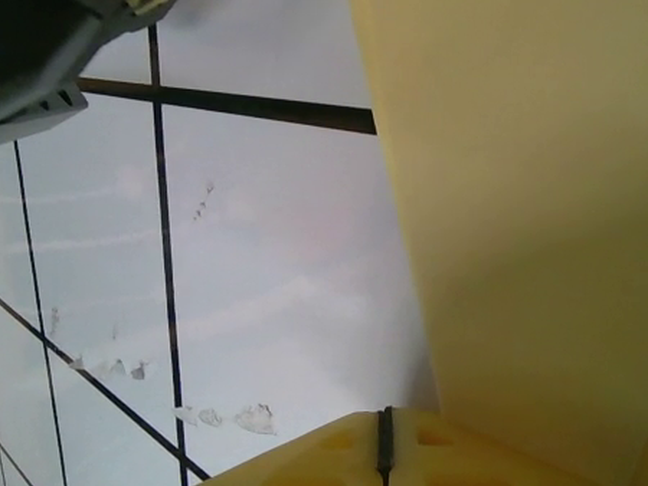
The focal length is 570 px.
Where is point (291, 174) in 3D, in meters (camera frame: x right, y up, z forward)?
(-0.006, 0.013, 0.106)

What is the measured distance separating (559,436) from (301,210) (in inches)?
2.27

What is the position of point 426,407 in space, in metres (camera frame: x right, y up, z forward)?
(0.017, -0.027, 0.094)

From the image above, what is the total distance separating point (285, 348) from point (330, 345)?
14 mm

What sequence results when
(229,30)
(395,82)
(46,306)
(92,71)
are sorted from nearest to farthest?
(395,82), (229,30), (92,71), (46,306)

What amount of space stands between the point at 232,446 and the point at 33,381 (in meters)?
0.15

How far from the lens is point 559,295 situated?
72mm

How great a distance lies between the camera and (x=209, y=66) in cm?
11.7

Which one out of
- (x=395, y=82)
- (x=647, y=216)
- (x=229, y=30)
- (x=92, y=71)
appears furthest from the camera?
(x=92, y=71)

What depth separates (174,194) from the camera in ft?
0.45

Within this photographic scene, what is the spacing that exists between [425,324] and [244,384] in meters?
0.06

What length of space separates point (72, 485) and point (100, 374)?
0.08m

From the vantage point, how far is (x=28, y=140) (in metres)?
0.20

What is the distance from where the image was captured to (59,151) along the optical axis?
0.599 feet

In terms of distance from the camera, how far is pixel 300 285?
0.11 meters

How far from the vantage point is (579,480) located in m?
0.06

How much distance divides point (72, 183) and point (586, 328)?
15.9 cm

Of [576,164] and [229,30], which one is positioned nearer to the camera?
[576,164]

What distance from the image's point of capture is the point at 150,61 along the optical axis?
13.3cm

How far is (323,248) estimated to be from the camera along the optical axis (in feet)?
0.34

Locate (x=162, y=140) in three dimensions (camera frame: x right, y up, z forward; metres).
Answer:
(-0.038, 0.024, 0.136)

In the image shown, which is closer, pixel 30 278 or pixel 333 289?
pixel 333 289

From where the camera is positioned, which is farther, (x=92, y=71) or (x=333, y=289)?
(x=92, y=71)
